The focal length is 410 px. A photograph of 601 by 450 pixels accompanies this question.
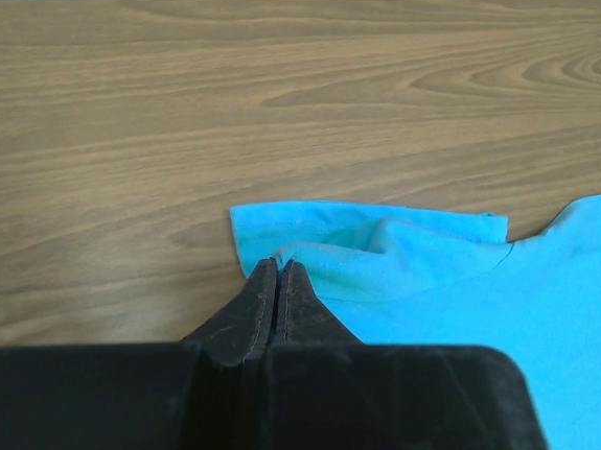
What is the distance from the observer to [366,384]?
0.104 ft

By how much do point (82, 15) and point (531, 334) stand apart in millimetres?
310

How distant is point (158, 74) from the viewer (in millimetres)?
222

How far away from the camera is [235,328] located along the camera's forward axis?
85 mm

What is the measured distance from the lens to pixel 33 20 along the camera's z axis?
0.692 feet

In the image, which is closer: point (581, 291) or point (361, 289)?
point (361, 289)

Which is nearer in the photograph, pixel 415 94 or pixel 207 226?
pixel 207 226

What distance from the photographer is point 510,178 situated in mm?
267

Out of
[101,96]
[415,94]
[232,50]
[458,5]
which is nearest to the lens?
[101,96]

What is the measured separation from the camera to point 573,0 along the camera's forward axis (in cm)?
31.1

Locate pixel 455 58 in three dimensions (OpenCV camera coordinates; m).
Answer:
(0.104, -0.112, 0.274)

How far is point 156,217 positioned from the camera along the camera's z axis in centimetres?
20.8

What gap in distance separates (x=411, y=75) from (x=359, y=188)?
3.41 inches

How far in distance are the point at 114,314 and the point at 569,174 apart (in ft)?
0.98

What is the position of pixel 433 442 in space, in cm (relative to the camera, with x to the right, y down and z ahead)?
(1.0, 1.6, 2.9)

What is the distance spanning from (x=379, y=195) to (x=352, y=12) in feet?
0.40

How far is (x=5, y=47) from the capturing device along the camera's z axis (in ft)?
0.67

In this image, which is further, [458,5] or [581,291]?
[458,5]

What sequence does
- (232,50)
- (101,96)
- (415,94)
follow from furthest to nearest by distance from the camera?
(415,94)
(232,50)
(101,96)

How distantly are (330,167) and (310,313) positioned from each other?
0.15 meters

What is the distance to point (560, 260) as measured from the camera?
25.4cm

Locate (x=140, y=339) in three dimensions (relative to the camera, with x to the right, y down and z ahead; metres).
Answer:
(-0.077, 0.056, 0.197)

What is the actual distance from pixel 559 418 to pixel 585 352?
0.143ft
